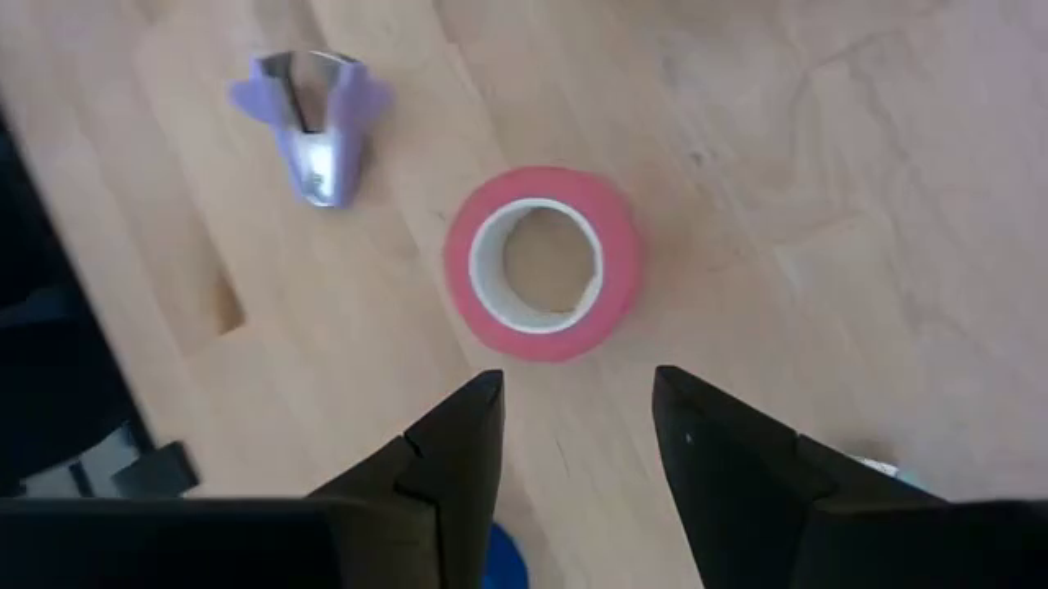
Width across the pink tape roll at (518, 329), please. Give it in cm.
6.4 cm

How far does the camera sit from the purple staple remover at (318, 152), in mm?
194 mm

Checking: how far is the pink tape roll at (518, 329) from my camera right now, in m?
0.171 m

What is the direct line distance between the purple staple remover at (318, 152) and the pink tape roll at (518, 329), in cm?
10.0 cm

